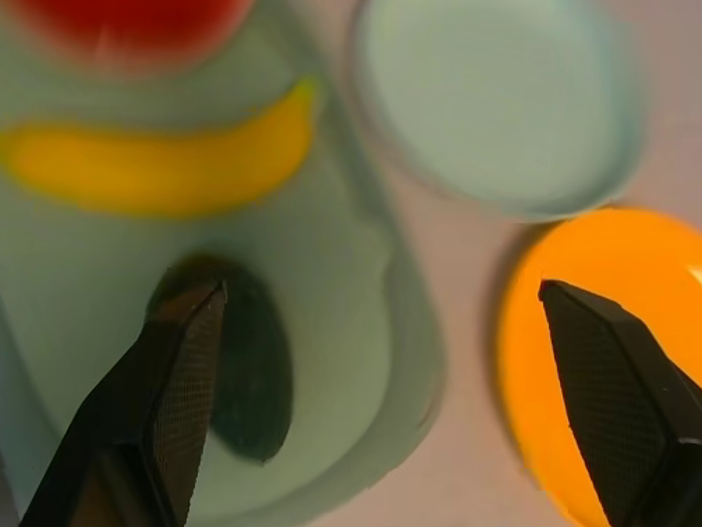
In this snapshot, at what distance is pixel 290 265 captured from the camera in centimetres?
27.7

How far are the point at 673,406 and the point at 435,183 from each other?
23.6 centimetres

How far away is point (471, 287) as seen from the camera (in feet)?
0.98

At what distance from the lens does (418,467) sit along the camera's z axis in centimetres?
27.0

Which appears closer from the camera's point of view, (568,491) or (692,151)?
(568,491)

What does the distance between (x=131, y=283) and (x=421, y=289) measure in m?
0.14

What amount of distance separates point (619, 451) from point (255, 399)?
192 mm

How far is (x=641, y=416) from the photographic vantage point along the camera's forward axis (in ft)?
0.28

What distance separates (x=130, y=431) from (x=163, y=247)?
199 mm

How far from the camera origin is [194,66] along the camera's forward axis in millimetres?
291

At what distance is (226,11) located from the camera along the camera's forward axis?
0.30 m

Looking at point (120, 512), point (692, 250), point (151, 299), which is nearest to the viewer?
point (120, 512)

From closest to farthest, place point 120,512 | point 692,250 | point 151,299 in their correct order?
1. point 120,512
2. point 151,299
3. point 692,250

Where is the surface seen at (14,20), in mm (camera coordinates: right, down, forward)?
(-169, -122, 269)

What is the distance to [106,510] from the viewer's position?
7.5 cm

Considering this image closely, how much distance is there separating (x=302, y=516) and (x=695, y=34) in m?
0.41

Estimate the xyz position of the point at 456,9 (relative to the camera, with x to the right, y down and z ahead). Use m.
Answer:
(0.064, -0.156, 0.337)

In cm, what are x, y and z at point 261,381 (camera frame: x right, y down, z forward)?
(-4.3, 5.6, 26.0)

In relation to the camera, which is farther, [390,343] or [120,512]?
[390,343]

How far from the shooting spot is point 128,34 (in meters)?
0.28

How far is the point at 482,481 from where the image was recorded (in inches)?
10.91

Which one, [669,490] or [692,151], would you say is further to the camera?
[692,151]

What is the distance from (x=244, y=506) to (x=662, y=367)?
20.8 centimetres
